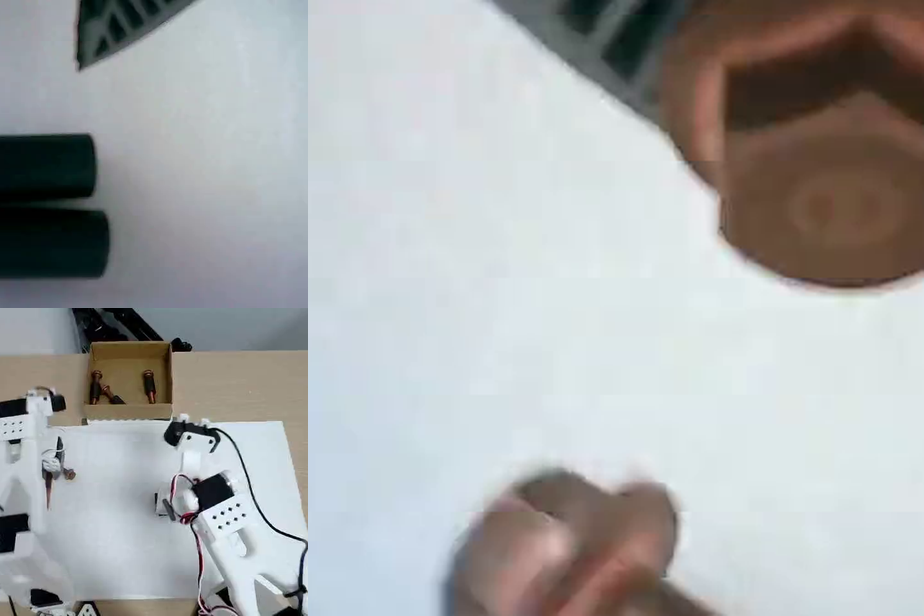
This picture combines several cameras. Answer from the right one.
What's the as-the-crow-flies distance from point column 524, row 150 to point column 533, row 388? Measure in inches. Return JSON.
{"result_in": 2.3}
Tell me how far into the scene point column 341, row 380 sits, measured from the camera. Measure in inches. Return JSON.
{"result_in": 7.6}
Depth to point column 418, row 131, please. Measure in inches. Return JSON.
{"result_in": 6.3}
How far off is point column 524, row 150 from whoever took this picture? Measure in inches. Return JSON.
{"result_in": 6.3}
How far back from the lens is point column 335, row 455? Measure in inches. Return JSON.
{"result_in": 8.1}
